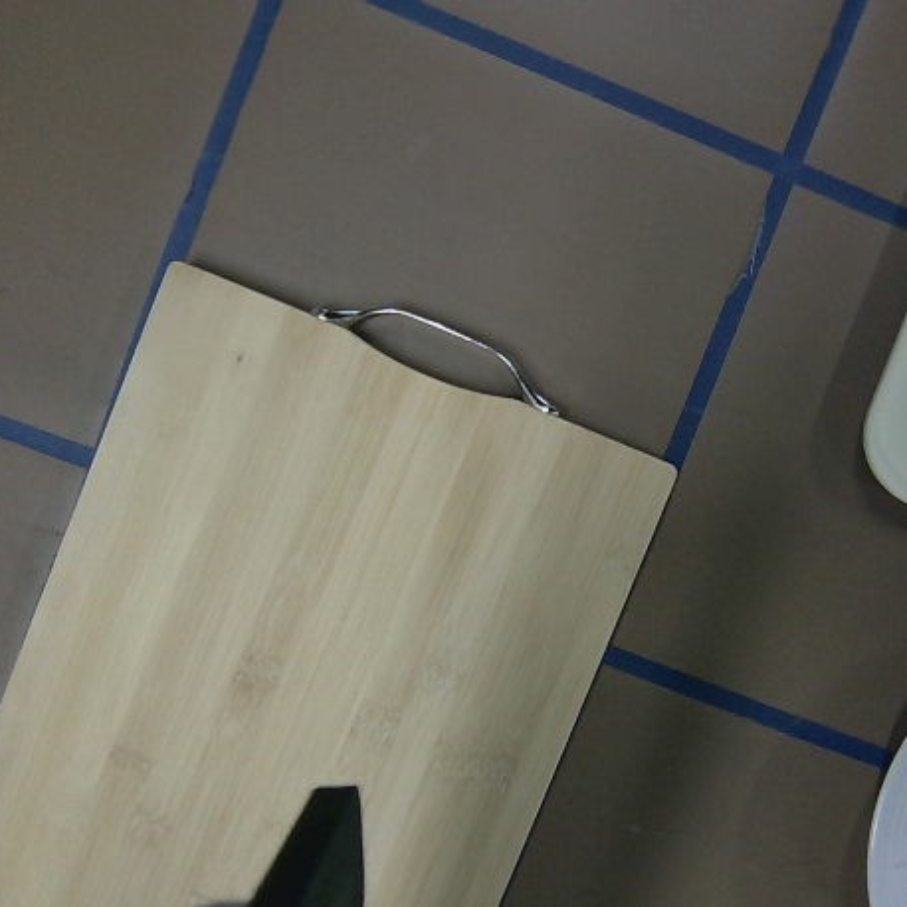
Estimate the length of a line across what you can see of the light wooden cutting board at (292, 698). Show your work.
True size ≈ 24.2 cm
Opposite edges: (42, 597), (540, 799)
Size in pixels = √((540 − 42)² + (799 − 597)²) = 537 px
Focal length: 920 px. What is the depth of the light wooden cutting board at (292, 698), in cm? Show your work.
Distance = focal length × true size / size in pixels = 920 × 24.2 / 537 = 41.5 cm
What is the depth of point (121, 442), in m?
0.407
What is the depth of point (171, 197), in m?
0.408
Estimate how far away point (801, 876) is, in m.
0.439
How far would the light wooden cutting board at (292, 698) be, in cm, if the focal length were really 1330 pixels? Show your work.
Distance = focal length × true size / size in pixels = 1330 × 24.2 / 537 = 59.9 cm
